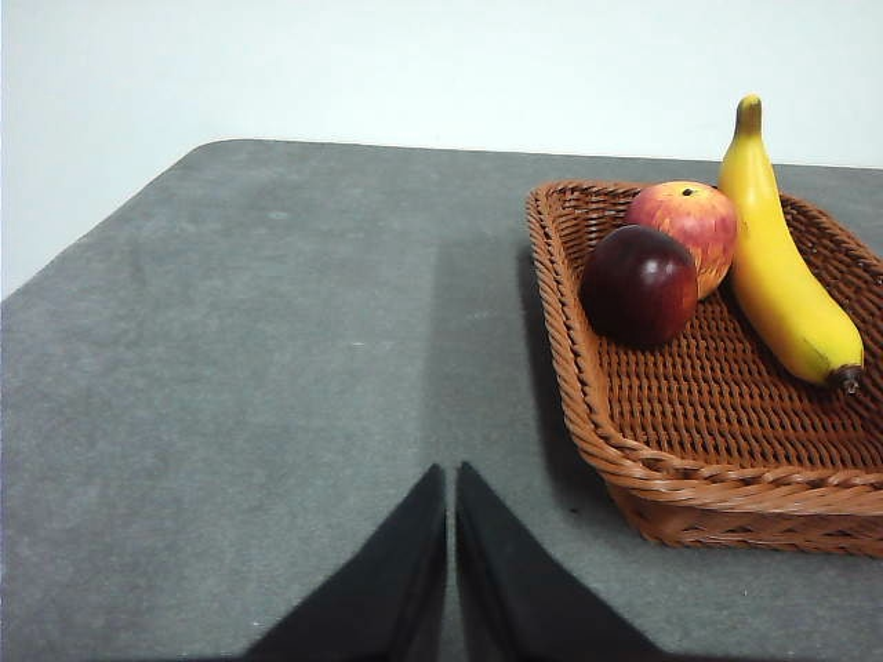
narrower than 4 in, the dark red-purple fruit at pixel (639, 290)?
Yes
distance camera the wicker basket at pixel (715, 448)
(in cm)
29.2
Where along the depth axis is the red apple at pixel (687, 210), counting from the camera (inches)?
14.4
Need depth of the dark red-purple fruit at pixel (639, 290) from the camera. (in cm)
32.8
